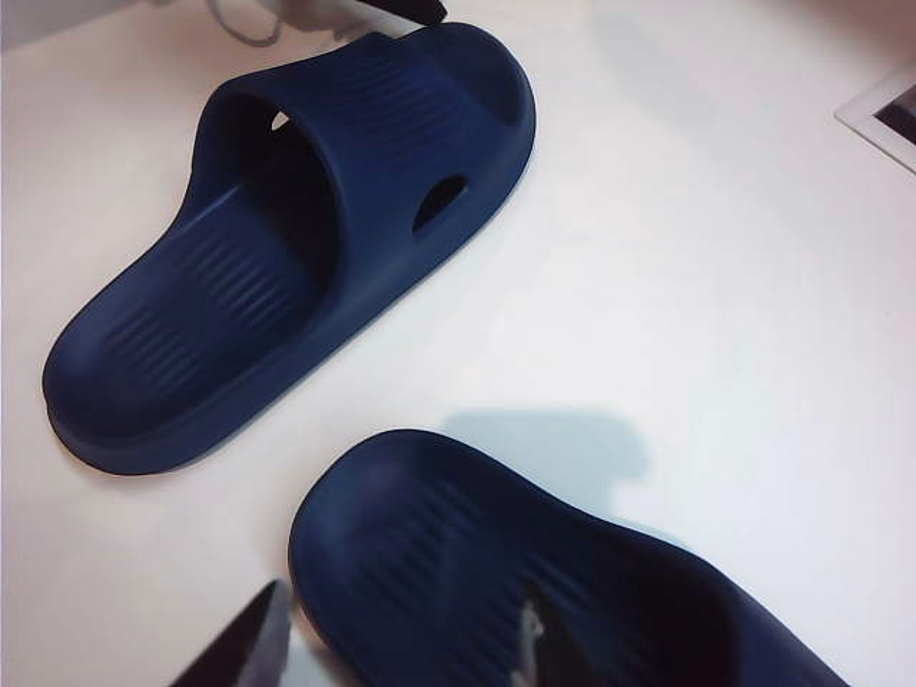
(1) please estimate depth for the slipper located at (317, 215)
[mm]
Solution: 314
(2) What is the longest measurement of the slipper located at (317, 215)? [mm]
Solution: 275
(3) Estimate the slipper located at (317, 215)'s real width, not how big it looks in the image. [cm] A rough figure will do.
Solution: 11
